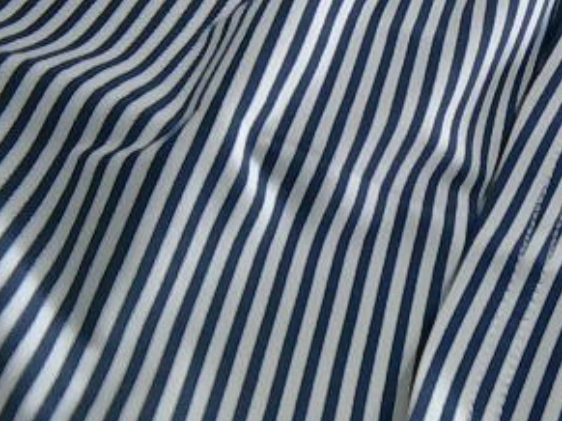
<question>I want to know how far the spot at pixel (x=485, y=85) is from the camera.</question>
<answer>9.6 inches</answer>
<question>Tell me how far into the scene the spot at pixel (x=188, y=213) sits, measured from the camera.</question>
<answer>8.2 inches</answer>
<question>Which of these is closer to the viewer: the spot at pixel (x=505, y=416) or the spot at pixel (x=483, y=151)?</question>
<answer>the spot at pixel (x=505, y=416)</answer>
<question>how far away is the spot at pixel (x=394, y=190) from the camera in this shot</question>
<answer>8.9 inches</answer>
<question>I want to know how far the spot at pixel (x=377, y=211) is from the spot at pixel (x=483, y=151).</question>
<answer>1.5 inches</answer>
<question>Need depth of the spot at pixel (x=377, y=211) from the camera.</question>
<answer>8.7 inches</answer>
<question>Tell me the distance between the camera and the spot at pixel (x=87, y=29).</question>
<answer>9.5 inches</answer>
